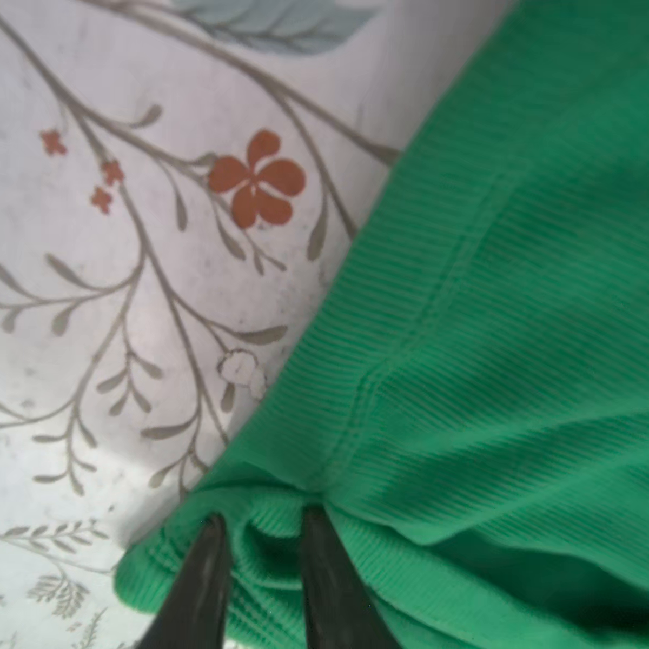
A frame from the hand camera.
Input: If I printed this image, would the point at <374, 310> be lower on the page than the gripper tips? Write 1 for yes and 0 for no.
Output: 0
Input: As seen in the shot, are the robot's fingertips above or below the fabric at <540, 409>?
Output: below
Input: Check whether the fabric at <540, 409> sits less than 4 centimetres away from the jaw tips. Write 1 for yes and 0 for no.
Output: 0
